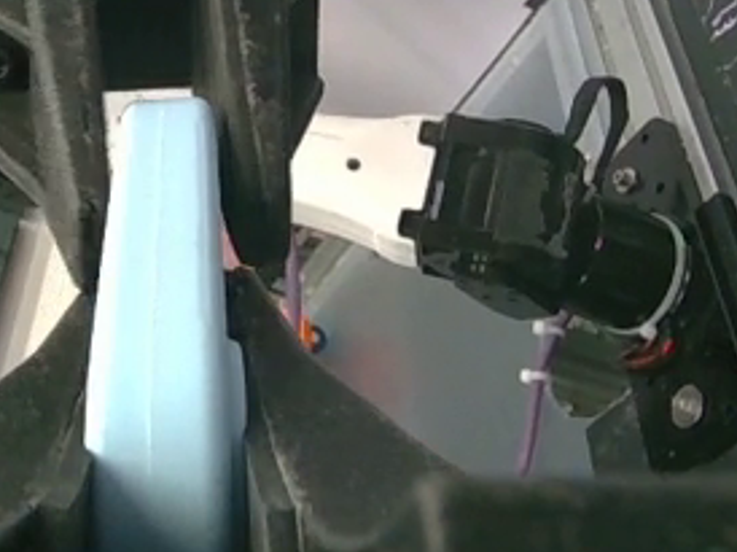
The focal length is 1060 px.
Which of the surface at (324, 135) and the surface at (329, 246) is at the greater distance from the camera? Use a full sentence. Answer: Comparing the surface at (329, 246) and the surface at (324, 135), the more distant object is the surface at (329, 246).
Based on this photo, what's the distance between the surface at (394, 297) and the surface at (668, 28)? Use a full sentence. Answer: As the crow flies, the surface at (394, 297) to the surface at (668, 28) is 32.8cm.
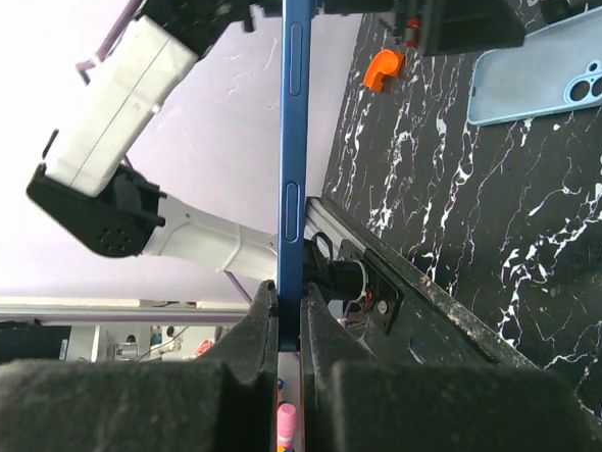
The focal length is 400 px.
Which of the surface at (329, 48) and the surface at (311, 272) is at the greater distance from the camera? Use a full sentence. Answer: Comparing the surface at (311, 272) and the surface at (329, 48), the more distant object is the surface at (329, 48).
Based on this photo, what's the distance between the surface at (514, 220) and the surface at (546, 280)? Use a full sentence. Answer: As the crow flies, the surface at (514, 220) to the surface at (546, 280) is 6.4cm.
